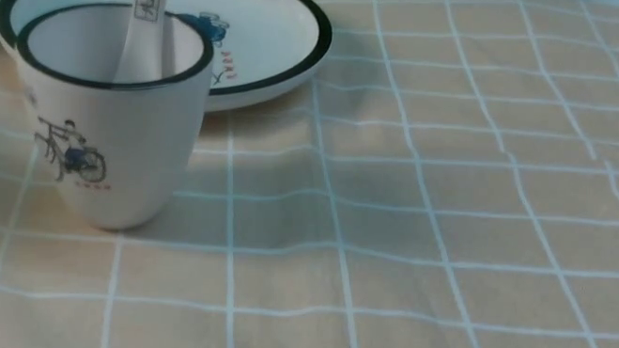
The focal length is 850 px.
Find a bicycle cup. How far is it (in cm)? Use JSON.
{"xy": [115, 129], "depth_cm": 32.3}
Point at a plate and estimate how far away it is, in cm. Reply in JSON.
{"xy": [265, 23], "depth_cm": 52.4}
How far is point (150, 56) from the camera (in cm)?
36.6
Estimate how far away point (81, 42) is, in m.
0.36
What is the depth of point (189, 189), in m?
0.40
